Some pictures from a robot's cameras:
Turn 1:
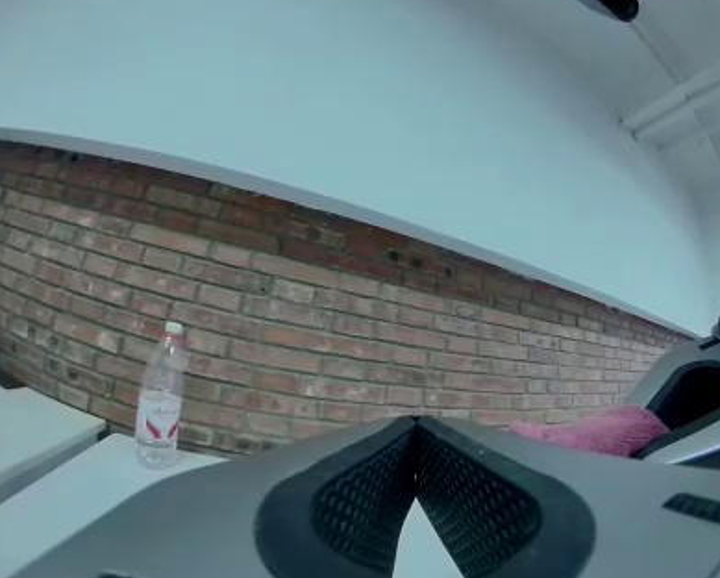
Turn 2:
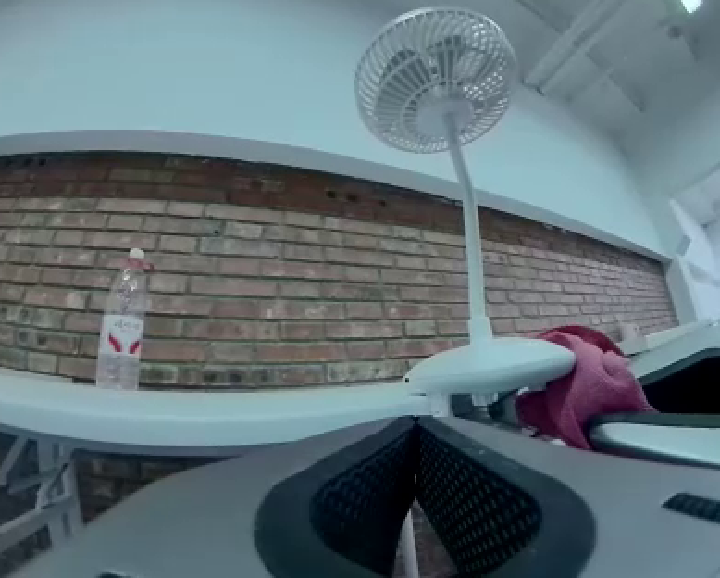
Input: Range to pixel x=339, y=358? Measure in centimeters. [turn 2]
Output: 77.4cm.
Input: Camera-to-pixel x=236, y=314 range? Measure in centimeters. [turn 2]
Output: 73.5cm.
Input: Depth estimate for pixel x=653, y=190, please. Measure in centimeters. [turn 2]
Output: 187.5cm.
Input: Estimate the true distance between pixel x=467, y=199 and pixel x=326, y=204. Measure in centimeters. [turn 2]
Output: 79.3cm.
